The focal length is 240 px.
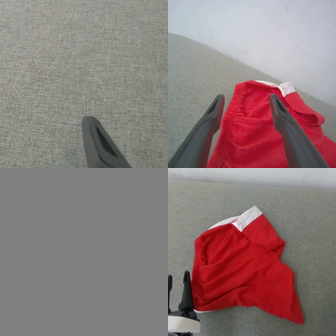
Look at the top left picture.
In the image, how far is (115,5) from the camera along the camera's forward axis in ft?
0.826

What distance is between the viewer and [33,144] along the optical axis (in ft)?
0.540

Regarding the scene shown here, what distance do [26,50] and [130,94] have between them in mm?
94

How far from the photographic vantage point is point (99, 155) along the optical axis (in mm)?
90

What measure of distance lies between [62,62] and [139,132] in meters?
0.080

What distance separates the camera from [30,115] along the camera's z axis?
0.579 ft

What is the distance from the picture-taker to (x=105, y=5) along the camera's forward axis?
0.828ft

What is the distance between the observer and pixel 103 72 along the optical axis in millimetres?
201

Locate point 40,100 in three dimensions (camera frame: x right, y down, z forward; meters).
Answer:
(-0.034, 0.013, 0.183)

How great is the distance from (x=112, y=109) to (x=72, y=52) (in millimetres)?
61

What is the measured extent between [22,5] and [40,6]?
0.019 meters

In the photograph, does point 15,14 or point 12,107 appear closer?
point 12,107

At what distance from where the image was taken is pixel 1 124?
0.171m

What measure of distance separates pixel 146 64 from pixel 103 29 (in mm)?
51

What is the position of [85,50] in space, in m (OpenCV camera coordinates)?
(0.000, -0.028, 0.213)

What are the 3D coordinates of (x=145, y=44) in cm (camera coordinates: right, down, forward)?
(5.1, -3.3, 22.1)

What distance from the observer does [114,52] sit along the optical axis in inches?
8.45

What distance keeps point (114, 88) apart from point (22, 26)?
107mm

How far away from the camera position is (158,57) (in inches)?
8.37

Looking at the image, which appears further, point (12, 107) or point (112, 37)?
point (112, 37)
